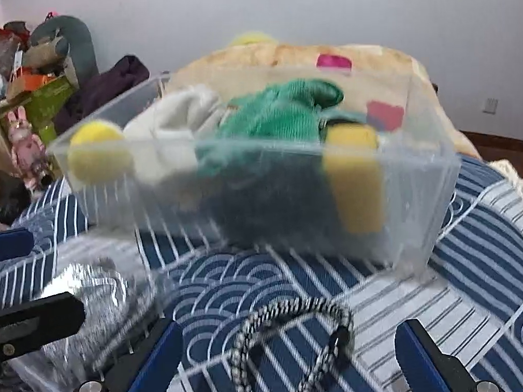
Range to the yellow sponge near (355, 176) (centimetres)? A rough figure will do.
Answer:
14 cm
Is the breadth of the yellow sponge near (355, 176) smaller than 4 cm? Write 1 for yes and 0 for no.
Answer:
1
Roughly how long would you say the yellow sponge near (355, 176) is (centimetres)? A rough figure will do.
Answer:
6 cm
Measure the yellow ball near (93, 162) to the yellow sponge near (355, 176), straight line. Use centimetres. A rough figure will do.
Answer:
15 cm
